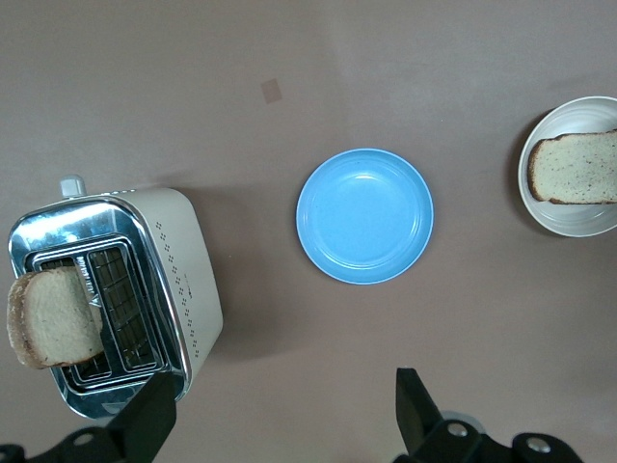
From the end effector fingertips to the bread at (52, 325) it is 32 cm.
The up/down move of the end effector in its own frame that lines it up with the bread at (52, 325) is 5 cm down.
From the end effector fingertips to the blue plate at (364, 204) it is 41 cm.
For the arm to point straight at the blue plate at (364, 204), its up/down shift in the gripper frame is 7 cm up.
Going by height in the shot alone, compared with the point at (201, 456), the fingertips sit higher.
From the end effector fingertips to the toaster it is 29 cm.
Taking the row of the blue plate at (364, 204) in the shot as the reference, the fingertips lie below it.
